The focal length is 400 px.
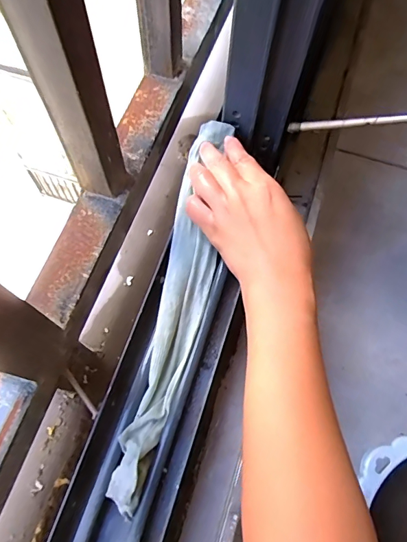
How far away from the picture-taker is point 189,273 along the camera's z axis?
0.34m

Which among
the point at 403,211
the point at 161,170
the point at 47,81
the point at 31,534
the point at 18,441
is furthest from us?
the point at 403,211

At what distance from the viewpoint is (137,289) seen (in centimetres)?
40.7

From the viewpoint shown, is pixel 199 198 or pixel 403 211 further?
pixel 403 211

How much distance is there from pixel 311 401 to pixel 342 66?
45.8cm

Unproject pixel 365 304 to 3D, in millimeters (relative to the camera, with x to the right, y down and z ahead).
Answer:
(218, 45, 545)

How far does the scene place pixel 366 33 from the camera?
0.73 meters

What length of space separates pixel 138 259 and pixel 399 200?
1.325ft

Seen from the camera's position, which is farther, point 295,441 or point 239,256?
point 239,256

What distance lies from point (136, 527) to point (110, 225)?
22.1cm

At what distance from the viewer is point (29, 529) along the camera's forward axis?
0.33 m

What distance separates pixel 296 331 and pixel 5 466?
0.696 feet

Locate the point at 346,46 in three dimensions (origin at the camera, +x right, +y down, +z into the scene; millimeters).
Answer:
(192, -301, 539)

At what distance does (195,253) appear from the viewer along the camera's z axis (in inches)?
13.70

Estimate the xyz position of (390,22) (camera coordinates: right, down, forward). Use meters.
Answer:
(0.350, -0.465, 0.755)

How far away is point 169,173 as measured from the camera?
458mm

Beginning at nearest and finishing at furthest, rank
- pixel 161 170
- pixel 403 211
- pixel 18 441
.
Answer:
pixel 18 441 < pixel 161 170 < pixel 403 211

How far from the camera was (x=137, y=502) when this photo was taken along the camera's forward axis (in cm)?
28.1

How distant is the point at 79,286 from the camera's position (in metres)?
0.31

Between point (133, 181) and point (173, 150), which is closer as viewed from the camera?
point (133, 181)

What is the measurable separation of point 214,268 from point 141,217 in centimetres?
12.5

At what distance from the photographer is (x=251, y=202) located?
1.015 ft

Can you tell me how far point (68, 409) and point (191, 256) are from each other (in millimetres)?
177
